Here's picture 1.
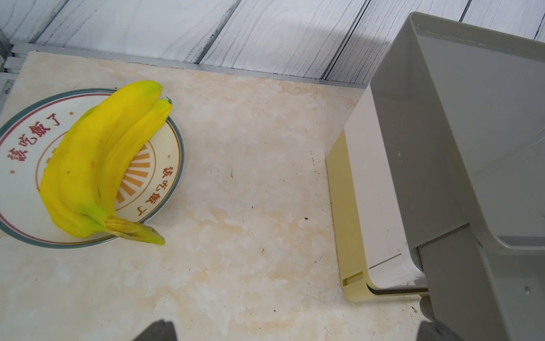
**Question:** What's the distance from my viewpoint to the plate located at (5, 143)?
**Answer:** Approximately 12.4 inches

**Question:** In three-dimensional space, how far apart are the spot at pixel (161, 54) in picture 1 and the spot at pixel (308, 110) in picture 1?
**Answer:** Approximately 10.0 inches

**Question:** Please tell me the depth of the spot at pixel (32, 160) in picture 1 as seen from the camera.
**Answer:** Approximately 12.6 inches

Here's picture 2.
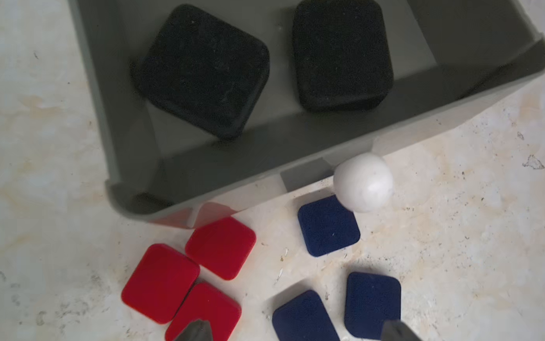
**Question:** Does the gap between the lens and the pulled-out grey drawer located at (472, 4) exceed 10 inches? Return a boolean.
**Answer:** False

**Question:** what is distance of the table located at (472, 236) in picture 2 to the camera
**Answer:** Approximately 11.5 inches

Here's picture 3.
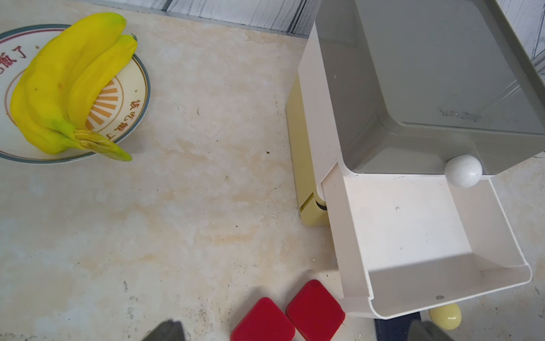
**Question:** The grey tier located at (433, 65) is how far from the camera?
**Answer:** Approximately 8.9 inches

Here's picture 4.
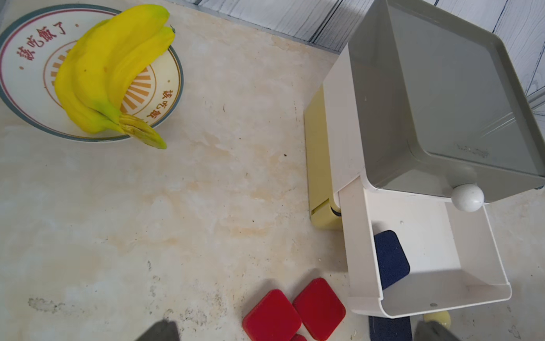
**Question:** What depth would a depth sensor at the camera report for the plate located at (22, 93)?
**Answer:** Approximately 12.8 inches

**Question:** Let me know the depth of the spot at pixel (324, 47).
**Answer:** Approximately 22.3 inches

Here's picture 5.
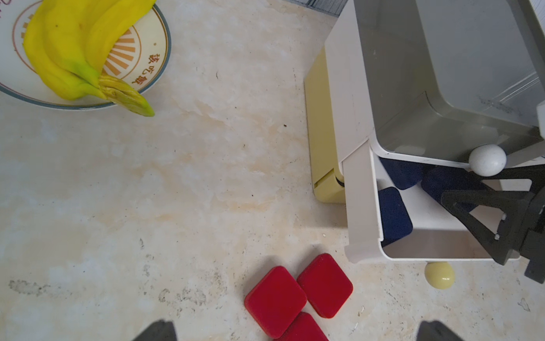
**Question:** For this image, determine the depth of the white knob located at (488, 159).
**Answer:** Approximately 8.9 inches

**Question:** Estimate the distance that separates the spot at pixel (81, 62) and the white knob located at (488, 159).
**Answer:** Approximately 15.4 inches

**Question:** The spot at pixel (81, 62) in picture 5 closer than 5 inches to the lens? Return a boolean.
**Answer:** False

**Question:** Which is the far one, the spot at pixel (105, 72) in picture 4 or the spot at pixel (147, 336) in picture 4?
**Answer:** The spot at pixel (105, 72) in picture 4

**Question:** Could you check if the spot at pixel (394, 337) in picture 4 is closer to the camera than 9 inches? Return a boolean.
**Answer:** False

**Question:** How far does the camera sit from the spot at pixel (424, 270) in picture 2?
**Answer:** Approximately 11.1 inches

